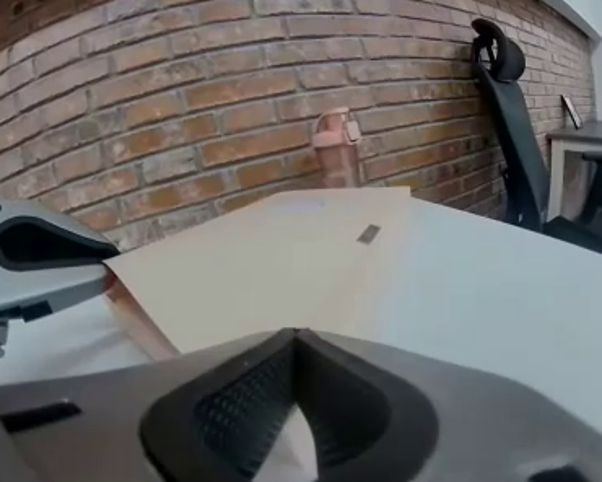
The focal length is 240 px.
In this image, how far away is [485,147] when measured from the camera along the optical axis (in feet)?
2.272

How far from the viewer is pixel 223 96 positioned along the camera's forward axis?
0.422m

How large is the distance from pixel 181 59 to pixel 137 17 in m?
0.138

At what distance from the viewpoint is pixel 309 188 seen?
21.42 inches

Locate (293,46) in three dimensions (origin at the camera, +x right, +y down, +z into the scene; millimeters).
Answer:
(-15, -412, 425)

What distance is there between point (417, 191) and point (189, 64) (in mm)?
647

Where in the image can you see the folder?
(261, 248)

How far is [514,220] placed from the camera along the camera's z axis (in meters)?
0.585

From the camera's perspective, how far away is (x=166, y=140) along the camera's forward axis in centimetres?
41.7

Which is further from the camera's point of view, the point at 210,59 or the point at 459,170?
the point at 459,170

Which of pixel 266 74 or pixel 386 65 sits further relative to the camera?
pixel 386 65

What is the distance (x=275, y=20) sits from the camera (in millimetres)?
393

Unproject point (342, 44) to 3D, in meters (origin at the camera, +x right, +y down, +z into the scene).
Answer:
(0.098, -0.446, 0.452)

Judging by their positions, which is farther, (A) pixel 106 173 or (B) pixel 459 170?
(B) pixel 459 170

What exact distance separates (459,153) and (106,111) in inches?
36.70

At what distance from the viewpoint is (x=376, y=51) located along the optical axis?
480 mm

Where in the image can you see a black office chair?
(513,126)

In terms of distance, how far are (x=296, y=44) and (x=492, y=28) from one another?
0.515 metres

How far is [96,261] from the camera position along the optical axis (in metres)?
0.154
